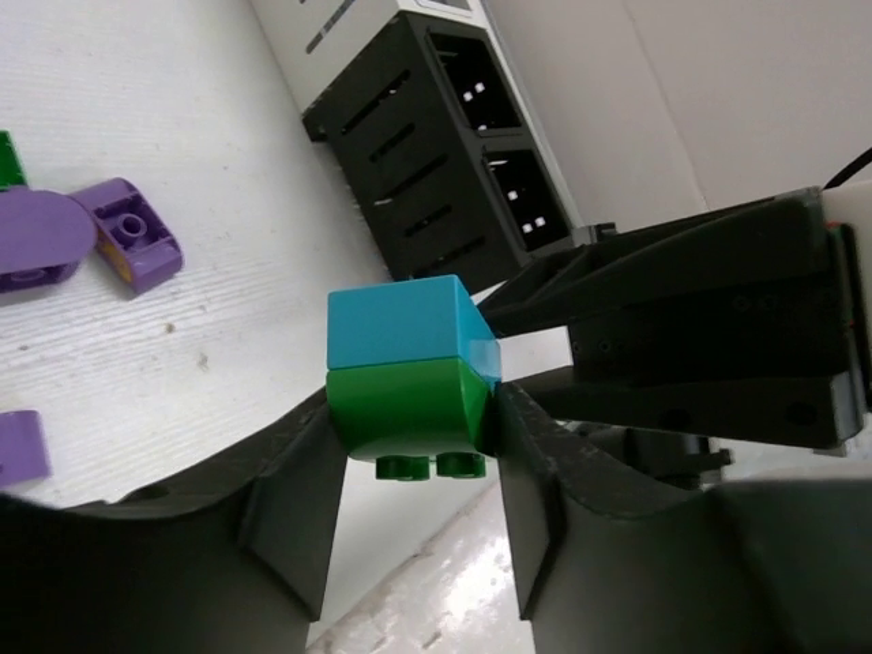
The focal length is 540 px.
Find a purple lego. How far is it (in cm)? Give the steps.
Position in the image: (134, 241)
Edge pixels: (100, 251), (154, 212)
Size in the image = sqrt((154 - 100)^2 + (251 - 212)^2) = 67 px
Real size ≈ 3.5 cm
Depth = focal length * real size / size in the image = 540 * 3.5 / 67 = 28.2 cm
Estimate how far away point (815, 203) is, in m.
0.139
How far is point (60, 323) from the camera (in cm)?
27.2
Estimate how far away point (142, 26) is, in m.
0.354
